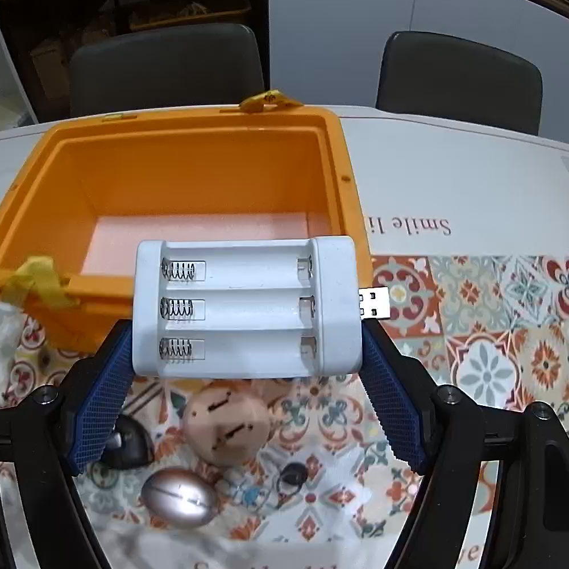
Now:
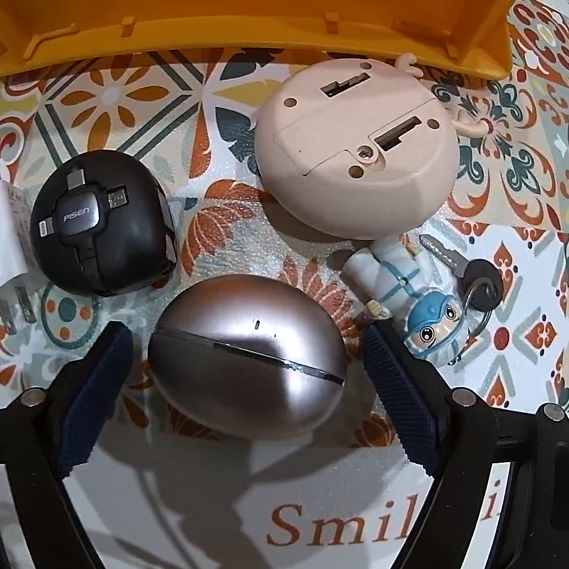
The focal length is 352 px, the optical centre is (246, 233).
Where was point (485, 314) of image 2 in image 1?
[298, 486]
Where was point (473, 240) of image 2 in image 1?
[293, 453]
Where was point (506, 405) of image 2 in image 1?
[317, 529]
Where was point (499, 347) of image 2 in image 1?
[309, 502]
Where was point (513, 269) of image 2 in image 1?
[319, 465]
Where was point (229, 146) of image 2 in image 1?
[176, 411]
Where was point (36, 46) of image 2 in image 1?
[76, 340]
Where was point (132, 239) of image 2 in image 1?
[135, 452]
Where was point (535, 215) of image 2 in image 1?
[340, 437]
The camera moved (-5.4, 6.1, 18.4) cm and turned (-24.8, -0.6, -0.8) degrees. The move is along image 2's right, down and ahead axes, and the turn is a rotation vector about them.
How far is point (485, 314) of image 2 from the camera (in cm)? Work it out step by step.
In image 1: (298, 486)
Lens distortion: too large to triangulate
Depth by eye ≈ 11.8 cm
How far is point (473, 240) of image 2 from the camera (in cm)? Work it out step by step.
In image 1: (293, 453)
Lens distortion: too large to triangulate
Depth by eye ≈ 12.5 cm
